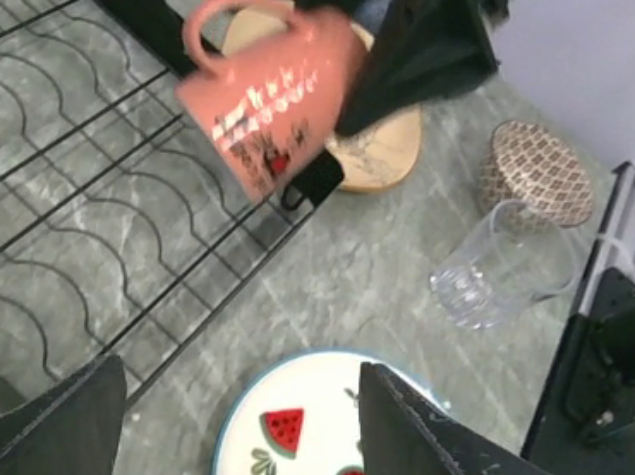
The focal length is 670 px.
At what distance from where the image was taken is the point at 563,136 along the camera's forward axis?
80.7 cm

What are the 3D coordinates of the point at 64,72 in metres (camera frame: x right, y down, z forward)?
(-0.195, -0.127, 0.515)

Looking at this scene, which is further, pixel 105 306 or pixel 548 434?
pixel 548 434

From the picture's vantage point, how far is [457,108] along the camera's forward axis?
732mm

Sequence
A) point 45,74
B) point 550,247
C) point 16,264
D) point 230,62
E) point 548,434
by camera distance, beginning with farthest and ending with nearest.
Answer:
1. point 550,247
2. point 548,434
3. point 45,74
4. point 16,264
5. point 230,62

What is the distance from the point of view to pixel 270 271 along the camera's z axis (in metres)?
0.511

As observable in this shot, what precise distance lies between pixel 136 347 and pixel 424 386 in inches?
8.29

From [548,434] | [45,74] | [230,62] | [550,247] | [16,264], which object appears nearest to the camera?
[230,62]

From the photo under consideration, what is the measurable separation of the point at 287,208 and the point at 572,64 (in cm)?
43.8

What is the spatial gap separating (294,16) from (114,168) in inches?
8.79

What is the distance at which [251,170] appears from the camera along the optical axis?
31.9 centimetres

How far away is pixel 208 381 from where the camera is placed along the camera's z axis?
0.440 m

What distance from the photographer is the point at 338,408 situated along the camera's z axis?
1.529 ft

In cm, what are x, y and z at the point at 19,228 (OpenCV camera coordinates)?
(-19.7, -0.6, 43.3)

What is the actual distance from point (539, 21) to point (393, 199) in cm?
32.3

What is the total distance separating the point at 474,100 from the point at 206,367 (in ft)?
1.508

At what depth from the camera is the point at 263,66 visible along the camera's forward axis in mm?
315

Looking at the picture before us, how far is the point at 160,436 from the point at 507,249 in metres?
0.353

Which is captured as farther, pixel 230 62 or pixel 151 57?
pixel 151 57

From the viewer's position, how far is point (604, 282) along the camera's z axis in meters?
0.687

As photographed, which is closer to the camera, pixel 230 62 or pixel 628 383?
pixel 230 62

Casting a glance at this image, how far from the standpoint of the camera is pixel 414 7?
0.281 metres

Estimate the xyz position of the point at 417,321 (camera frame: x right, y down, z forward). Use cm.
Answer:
(8.2, 6.9, 55.4)
